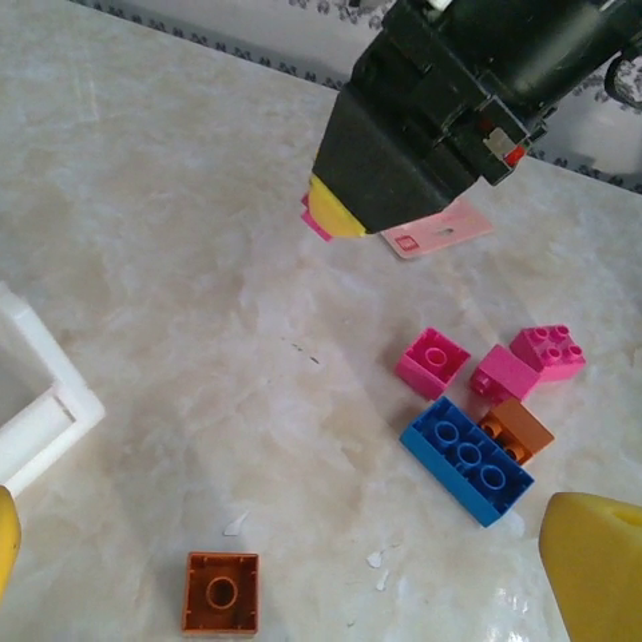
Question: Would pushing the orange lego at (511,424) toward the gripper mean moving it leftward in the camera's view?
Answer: yes

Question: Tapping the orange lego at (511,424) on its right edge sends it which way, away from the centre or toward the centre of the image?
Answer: toward the centre

